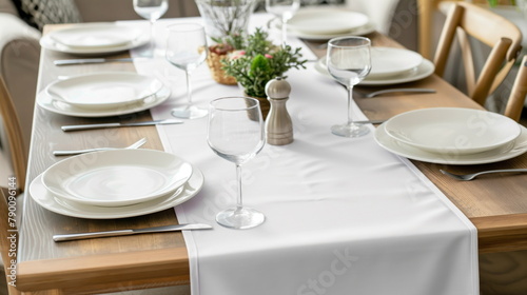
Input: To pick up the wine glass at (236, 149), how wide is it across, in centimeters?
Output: Around 7.0 cm, I'd say.
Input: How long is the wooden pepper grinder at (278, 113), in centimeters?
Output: My estimate is 11.9 cm.
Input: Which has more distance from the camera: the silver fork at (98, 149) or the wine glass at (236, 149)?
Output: The more distant is the silver fork.
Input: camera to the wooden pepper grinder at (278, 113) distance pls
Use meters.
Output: It's roughly 1.871 m from the lens.
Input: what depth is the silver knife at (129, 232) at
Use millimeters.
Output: I'd say 1565 mm.
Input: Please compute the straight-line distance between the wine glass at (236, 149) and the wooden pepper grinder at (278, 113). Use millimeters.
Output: Somewhere around 364 mm.
